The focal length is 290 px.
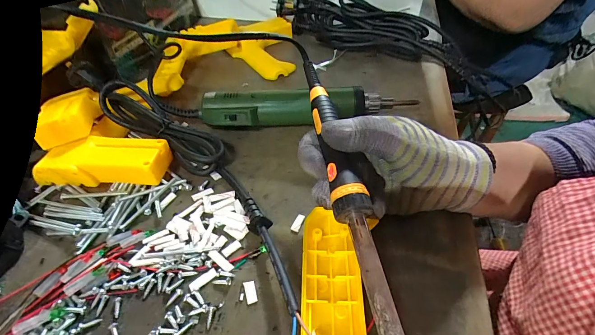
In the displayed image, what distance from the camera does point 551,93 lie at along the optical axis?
58.02 inches

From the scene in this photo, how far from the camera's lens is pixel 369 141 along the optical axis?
0.194m

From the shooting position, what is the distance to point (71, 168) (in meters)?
0.264

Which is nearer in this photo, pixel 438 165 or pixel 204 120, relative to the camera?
pixel 438 165

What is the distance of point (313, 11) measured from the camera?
19.13 inches

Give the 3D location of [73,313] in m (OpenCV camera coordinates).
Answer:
(-0.158, 0.103, 0.206)

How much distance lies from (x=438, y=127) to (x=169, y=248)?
30.7 cm

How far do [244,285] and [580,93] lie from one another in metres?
1.891

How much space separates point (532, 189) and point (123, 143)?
37.4cm

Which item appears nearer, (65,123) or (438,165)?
(438,165)

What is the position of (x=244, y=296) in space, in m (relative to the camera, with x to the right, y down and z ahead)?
(-0.039, 0.095, 0.213)

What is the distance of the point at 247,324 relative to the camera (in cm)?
20.1

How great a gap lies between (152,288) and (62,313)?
58mm

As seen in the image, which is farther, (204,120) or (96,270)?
(204,120)

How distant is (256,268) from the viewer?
22.9 cm

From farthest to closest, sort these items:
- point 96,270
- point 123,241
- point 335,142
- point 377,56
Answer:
point 377,56
point 123,241
point 96,270
point 335,142

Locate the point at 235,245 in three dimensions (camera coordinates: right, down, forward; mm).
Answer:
(-51, 65, 242)

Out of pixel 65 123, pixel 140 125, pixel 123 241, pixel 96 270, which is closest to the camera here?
pixel 96 270

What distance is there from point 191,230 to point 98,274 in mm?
71

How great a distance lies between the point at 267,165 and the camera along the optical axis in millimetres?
309

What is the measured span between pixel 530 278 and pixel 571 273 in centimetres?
3.7

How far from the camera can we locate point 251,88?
424mm

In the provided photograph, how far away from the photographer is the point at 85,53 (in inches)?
14.51
